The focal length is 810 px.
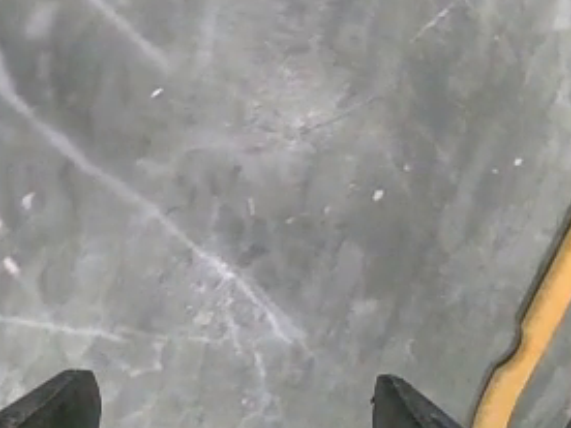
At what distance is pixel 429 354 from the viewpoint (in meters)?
0.25

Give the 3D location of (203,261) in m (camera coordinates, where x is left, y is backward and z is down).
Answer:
(0.022, -0.217, 0.013)

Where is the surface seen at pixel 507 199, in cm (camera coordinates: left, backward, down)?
(-6.6, -24.4, -0.4)

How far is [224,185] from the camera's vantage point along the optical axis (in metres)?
0.21

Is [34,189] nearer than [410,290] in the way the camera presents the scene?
Yes

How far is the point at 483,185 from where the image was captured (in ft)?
0.78

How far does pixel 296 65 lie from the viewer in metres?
0.21

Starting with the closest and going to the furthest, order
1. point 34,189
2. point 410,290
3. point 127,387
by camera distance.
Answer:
point 34,189
point 127,387
point 410,290

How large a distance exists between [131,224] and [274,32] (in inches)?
2.33

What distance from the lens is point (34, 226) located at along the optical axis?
197 mm

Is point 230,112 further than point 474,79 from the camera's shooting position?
No

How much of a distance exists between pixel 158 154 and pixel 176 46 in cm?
2.6

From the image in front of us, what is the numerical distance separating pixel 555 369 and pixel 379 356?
0.07 m

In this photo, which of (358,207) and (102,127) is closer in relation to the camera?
(102,127)

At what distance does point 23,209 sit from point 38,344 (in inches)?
1.47

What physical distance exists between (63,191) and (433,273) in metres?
0.11

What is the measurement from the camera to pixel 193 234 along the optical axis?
213 mm

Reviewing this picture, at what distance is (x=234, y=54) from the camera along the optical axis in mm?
200

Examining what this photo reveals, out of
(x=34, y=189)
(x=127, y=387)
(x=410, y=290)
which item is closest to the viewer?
(x=34, y=189)

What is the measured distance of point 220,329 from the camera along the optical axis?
0.23 metres

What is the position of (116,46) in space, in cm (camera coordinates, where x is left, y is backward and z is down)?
(3.9, -19.0, -3.8)

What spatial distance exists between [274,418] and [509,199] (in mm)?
97

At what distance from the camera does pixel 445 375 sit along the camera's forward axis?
26.0 cm
